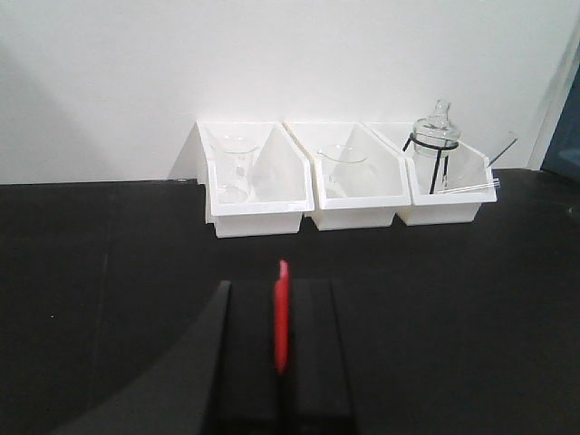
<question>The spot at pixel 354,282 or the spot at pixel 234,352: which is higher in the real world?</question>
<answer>The spot at pixel 234,352.</answer>
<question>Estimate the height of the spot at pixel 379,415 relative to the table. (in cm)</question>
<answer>Approximately 31.5 centimeters.</answer>
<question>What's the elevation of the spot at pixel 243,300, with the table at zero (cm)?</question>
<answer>Approximately 30.4 centimeters.</answer>
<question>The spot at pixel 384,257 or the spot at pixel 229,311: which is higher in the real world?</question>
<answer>The spot at pixel 229,311.</answer>
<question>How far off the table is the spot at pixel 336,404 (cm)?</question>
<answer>Approximately 31.3 centimeters.</answer>
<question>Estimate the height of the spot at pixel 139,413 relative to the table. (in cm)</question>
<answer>Approximately 31.5 centimeters.</answer>
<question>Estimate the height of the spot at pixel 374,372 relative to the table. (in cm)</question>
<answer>Approximately 31.1 centimeters.</answer>
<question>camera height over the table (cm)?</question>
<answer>Approximately 37.6 centimeters.</answer>
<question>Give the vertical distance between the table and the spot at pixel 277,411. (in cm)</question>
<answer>Approximately 30.9 centimeters.</answer>
